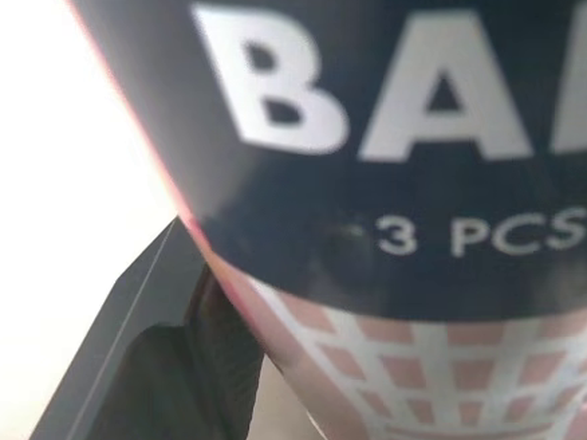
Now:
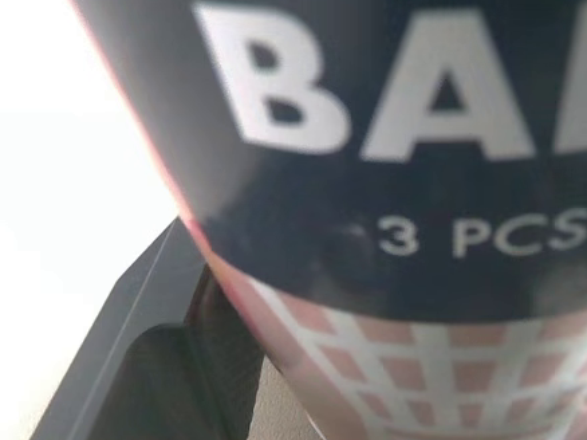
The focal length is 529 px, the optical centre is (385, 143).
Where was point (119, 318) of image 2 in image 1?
on the gripper
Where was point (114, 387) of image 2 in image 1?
on the gripper
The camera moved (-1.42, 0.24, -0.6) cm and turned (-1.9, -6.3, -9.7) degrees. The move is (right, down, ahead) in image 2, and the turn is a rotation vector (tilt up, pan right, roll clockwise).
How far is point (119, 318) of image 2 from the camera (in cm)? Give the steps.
In image 1: it moves with the camera, so can't triangulate
Depth ≈ 5.9 cm
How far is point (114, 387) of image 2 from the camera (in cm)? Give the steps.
In image 1: it moves with the camera, so can't triangulate
Depth ≈ 5.4 cm
